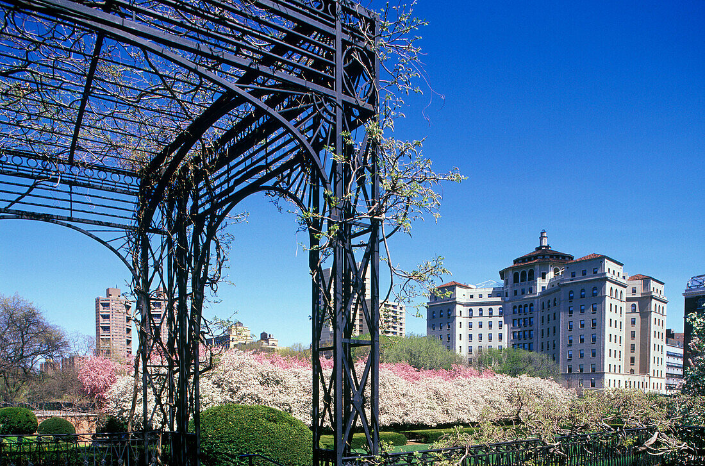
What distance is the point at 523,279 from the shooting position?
250 ft

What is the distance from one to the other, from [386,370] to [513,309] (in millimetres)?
59924

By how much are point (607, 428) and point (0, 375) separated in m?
32.9

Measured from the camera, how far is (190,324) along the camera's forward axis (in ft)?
22.2

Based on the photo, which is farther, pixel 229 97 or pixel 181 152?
pixel 181 152

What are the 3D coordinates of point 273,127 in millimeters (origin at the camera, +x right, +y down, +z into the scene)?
(-838, -1119, 5684)

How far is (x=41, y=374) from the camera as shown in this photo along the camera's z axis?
31266 mm

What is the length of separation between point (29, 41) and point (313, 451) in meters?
4.53

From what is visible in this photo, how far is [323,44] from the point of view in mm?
4582

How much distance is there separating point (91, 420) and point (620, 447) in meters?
17.4

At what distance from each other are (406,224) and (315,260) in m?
0.95

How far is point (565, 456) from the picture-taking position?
6562 mm

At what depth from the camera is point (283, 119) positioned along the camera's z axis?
441 centimetres

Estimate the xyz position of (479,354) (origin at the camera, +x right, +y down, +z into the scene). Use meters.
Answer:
(15.93, 15.17, 67.25)

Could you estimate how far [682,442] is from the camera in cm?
779

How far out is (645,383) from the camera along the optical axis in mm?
65438

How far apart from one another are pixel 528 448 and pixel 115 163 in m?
7.12

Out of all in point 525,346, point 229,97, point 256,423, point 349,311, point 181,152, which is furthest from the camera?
point 525,346

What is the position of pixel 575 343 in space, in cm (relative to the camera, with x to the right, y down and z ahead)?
(2619, 1292, 6297)

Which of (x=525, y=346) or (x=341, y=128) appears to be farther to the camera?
(x=525, y=346)

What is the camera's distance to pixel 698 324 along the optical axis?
12.5 metres

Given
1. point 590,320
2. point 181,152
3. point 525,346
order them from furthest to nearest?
1. point 525,346
2. point 590,320
3. point 181,152

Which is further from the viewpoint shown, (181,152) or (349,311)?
(181,152)
